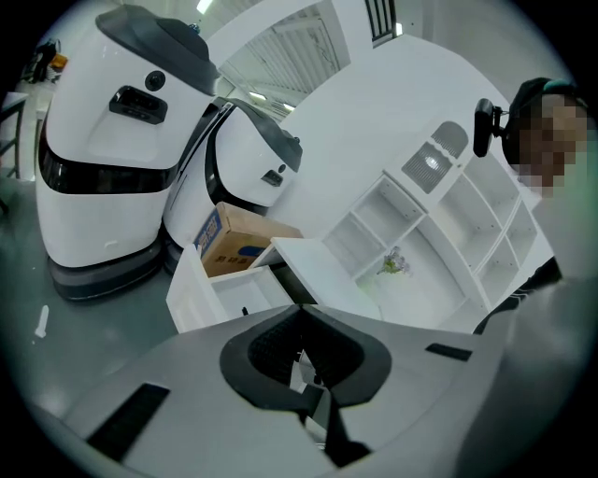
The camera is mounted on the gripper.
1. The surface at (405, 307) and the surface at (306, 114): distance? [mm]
The distance is about 1801 mm.
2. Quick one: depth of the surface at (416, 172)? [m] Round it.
That's 0.53 m.
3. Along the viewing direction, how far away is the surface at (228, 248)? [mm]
498 mm, roughly.
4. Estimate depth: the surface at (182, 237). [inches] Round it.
26 in or so.
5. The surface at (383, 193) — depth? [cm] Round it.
Roughly 78 cm from the viewpoint.
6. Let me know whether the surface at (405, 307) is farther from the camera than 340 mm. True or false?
True
